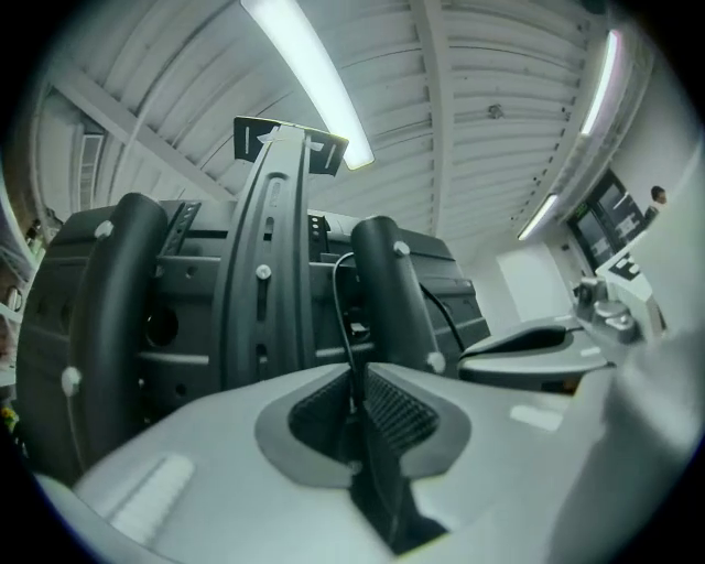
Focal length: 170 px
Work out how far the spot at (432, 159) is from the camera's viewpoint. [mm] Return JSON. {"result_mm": 1373}
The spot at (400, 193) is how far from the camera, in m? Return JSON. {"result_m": 1.732}
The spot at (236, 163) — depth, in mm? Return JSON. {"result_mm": 1057}
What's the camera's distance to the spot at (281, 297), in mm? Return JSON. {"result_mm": 123}
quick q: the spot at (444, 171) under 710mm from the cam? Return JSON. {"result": false}
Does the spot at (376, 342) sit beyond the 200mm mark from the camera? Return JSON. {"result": false}
